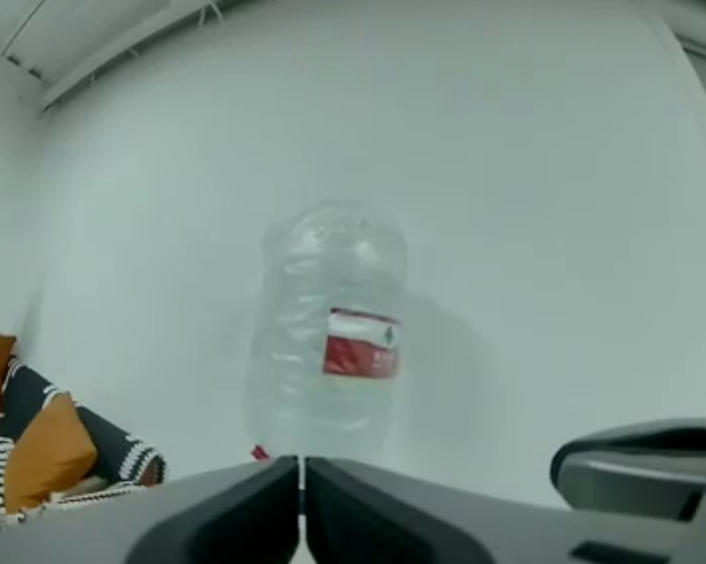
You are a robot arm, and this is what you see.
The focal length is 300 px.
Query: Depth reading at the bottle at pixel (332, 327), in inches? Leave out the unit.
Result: 17.4
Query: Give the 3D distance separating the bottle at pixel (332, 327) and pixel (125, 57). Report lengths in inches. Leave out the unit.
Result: 97.3
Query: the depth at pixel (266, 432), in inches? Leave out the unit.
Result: 17.2
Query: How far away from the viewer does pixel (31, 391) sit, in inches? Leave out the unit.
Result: 36.3
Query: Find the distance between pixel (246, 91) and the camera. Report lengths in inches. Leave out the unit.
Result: 41.4
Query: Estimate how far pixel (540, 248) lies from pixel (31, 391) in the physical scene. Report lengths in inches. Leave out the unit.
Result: 82.2
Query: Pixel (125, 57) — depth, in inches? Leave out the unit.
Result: 59.1
